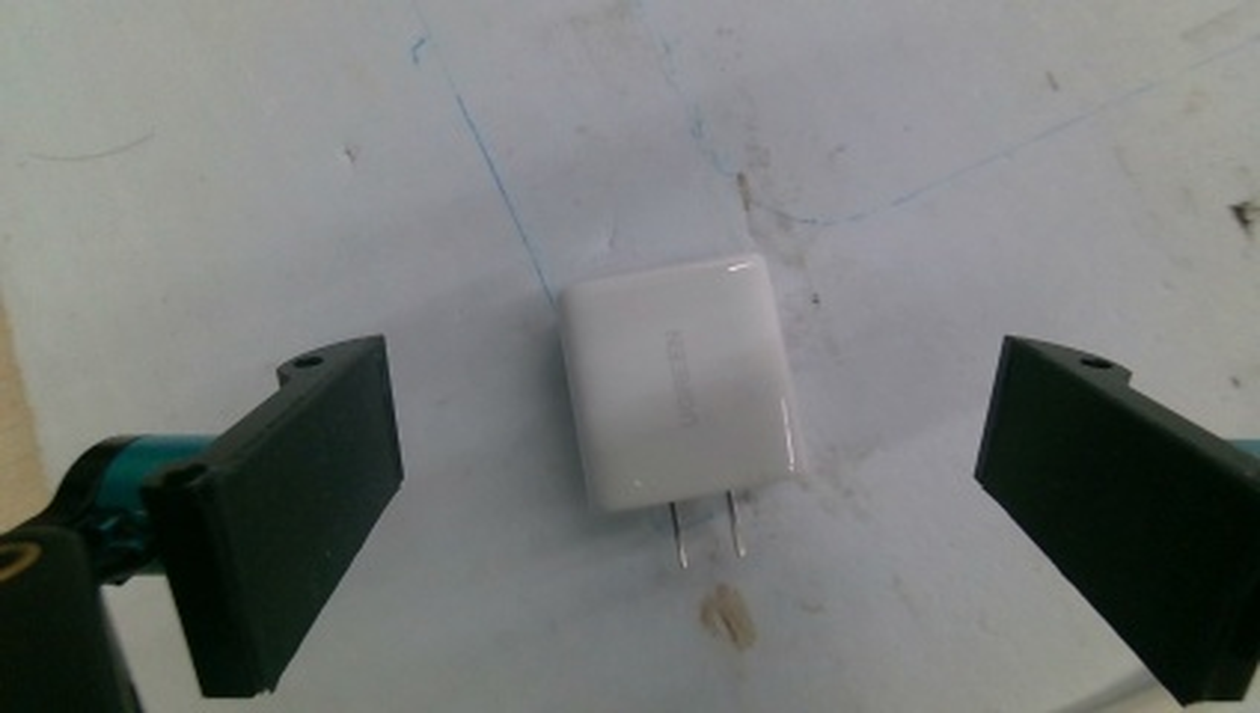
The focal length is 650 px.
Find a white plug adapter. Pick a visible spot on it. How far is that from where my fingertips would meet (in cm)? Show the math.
Where the fingertips would meet: at (685, 399), depth ≈ 11.4 cm
White plug adapter: at (676, 360), depth ≈ 13.5 cm
Forward = object depth − fingertip depth = 13.5 − 11.4 = 2.1 cm
Right of the fingertips ≈ 0.0 cm
Down from the fingertips ≈ -0.7 cm
Distance = √(forward² + right² + down²) = √(2.1² + 0.0² + (-0.7)²) = 2.2 cm
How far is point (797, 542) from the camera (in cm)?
15.6
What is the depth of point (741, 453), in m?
0.13
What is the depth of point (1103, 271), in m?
0.16
